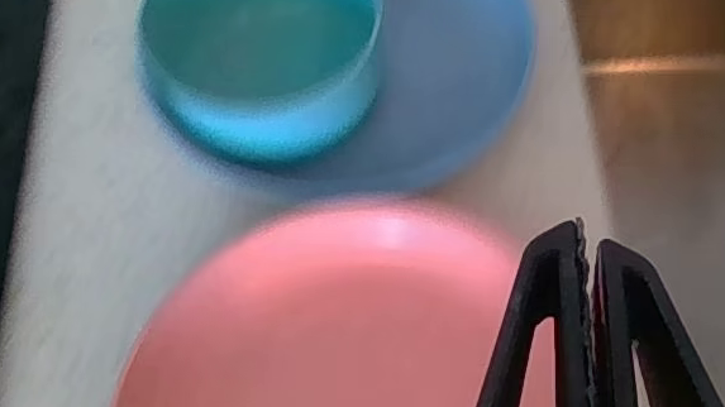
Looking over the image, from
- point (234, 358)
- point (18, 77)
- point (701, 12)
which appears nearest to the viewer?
point (234, 358)

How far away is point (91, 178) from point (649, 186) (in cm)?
42.7

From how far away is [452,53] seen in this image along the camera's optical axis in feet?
1.482

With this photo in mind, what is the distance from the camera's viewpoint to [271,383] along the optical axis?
1.204 feet

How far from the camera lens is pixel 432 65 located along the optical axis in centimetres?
45.0

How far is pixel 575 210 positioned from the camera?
0.405m

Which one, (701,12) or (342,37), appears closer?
(342,37)

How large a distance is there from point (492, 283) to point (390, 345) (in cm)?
5.4

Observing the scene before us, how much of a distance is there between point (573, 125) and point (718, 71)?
365 mm

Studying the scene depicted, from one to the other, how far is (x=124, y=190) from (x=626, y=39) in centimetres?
45.0

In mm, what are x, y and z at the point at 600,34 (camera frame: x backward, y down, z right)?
(-689, -142, 201)

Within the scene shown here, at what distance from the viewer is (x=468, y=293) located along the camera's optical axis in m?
0.375

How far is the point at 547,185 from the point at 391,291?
99 mm

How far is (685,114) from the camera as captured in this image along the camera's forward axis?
0.699m

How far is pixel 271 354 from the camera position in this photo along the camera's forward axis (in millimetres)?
373

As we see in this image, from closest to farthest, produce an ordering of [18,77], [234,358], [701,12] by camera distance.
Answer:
[234,358] < [18,77] < [701,12]

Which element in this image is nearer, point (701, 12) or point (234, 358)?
point (234, 358)

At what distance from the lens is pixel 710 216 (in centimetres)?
62.9

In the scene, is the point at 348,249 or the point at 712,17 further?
the point at 712,17

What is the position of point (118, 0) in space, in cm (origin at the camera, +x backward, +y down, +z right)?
(-49.2, -10.9, -12.9)

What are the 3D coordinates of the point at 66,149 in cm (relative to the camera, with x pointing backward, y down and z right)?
(-43.9, -2.5, -14.2)

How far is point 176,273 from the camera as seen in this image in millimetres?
399

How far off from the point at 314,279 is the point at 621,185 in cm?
36.1
